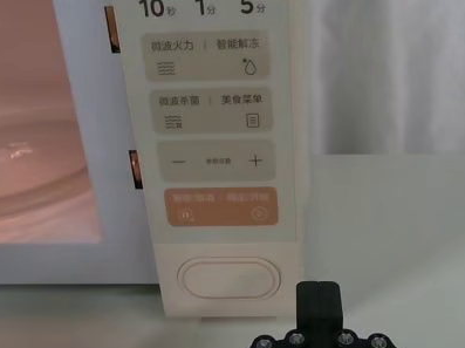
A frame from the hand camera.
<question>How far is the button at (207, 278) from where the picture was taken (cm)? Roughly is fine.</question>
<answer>26cm.</answer>
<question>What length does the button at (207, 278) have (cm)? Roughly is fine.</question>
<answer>6cm.</answer>
